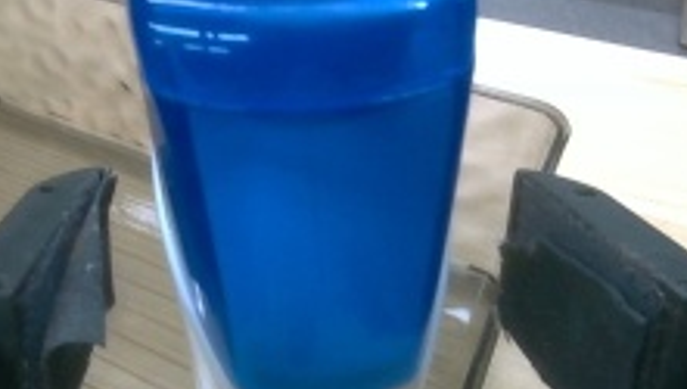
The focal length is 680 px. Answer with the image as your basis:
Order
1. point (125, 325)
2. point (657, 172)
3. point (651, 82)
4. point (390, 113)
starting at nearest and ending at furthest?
point (390, 113) < point (125, 325) < point (657, 172) < point (651, 82)

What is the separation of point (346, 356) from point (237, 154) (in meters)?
0.024

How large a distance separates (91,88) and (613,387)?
251mm

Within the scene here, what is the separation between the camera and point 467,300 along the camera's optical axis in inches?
9.68

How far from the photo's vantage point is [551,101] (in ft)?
1.092

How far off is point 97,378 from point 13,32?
155mm

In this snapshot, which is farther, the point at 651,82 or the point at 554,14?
the point at 554,14

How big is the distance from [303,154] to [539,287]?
0.052m

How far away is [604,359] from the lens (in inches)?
3.30

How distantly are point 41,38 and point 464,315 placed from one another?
201 millimetres

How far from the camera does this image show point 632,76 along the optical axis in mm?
350

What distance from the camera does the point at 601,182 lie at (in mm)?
295

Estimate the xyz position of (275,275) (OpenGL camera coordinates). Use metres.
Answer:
(-0.006, -0.007, -0.062)

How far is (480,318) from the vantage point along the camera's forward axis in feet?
0.789

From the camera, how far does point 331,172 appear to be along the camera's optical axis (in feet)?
0.190

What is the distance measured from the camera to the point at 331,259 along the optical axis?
6.2 centimetres

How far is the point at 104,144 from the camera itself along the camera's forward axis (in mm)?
290

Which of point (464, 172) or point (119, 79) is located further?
point (119, 79)

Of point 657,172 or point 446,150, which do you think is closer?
point 446,150

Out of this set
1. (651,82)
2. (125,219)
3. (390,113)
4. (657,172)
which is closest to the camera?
(390,113)

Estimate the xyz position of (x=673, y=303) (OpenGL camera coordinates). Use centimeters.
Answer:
(3.3, -1.1, -7.4)

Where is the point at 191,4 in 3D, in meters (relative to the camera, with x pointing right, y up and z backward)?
(-0.013, 0.016, -0.053)

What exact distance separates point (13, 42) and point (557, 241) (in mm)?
260
